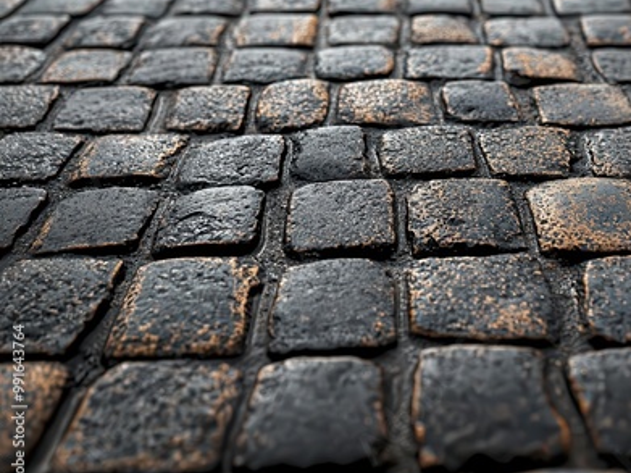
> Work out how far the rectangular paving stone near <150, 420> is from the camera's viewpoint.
47.5 cm.
